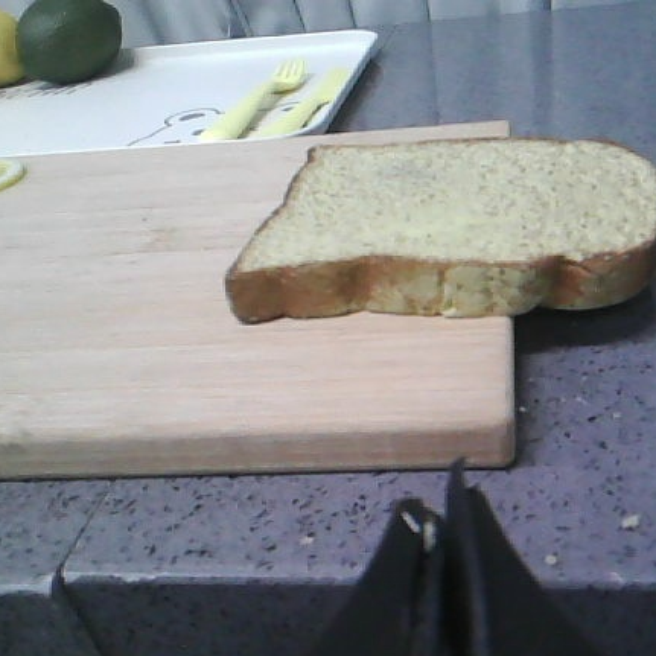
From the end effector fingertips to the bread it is 0.163m.
